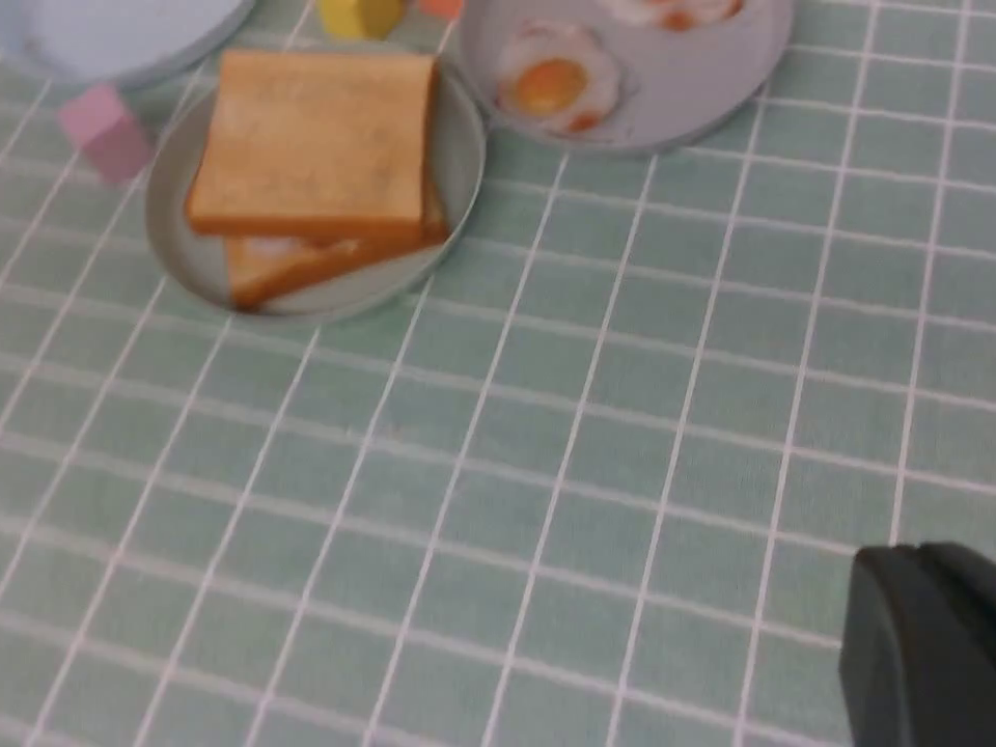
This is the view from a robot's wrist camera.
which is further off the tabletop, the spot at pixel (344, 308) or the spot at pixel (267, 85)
the spot at pixel (267, 85)

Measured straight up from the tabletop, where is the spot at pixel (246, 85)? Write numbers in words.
five centimetres

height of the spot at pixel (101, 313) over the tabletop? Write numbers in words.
zero centimetres

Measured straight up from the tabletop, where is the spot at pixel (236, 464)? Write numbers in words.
zero centimetres

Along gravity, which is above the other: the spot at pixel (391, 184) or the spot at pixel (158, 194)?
the spot at pixel (391, 184)

